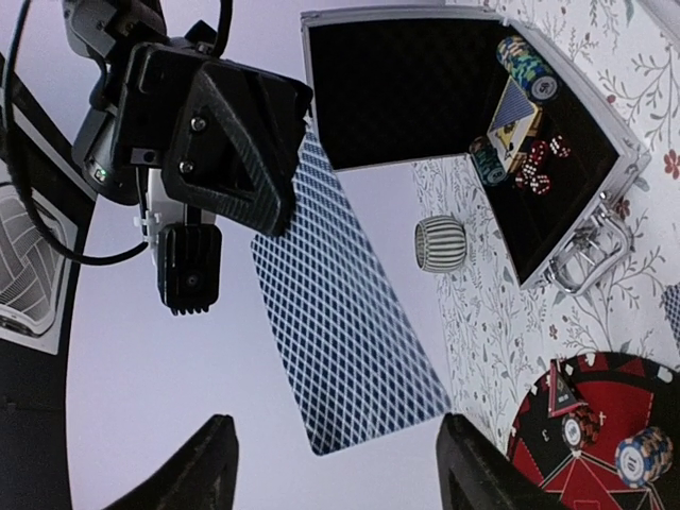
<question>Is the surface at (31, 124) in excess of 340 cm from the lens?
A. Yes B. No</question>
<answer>B.</answer>
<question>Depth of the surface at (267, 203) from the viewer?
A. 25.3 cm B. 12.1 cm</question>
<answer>B.</answer>
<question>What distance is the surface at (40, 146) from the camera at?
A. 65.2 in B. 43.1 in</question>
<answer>A.</answer>
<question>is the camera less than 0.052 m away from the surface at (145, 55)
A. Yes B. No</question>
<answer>B.</answer>
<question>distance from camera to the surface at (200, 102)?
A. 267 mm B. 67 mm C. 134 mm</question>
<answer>C.</answer>
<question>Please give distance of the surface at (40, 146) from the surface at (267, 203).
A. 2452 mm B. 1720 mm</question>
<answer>A.</answer>
